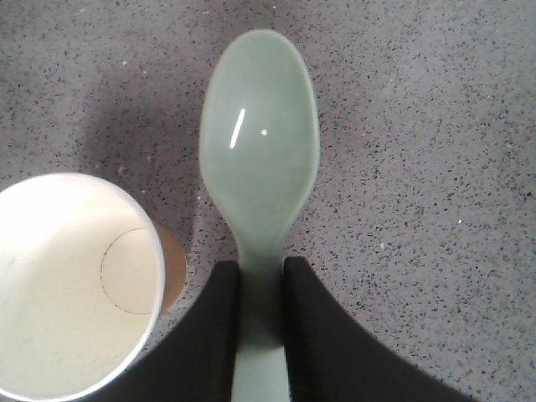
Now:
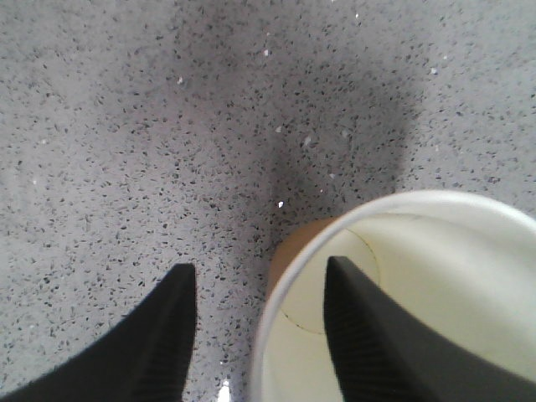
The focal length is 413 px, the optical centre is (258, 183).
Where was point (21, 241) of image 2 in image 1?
out of view
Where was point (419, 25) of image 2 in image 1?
[189, 70]
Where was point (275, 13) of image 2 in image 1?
[82, 83]
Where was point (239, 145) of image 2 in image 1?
hidden
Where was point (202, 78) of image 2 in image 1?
[35, 139]
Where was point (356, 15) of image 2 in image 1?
[142, 72]
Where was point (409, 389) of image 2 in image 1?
on the gripper
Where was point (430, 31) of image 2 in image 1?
[198, 72]
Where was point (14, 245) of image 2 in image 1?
out of view
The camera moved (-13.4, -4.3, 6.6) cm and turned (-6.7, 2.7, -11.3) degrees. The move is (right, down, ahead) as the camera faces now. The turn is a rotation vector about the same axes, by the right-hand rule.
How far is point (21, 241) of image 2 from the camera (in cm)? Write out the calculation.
Same point in image 1: out of view, so can't triangulate
Depth ≈ 22.1 cm
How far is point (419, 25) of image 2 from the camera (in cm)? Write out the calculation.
Same point in image 1: (189, 70)
Lens distortion: small
Without the rotation = (189, 70) rotated by (6.7, -2.7, 11.3) degrees = (195, 1)
Disparity in x = 195 - 419 = -224 px
Pixels from centre = 195 - 258 = -63 px
Depth = (focal length × move right - pixels from centre × move ahead) / disparity = (413 × (-13.4) - (-63) × 6.6) / (-224) = (-5534.2 - (-415.8)) / (-224) = -5118.4 / (-224) = 22.8 cm
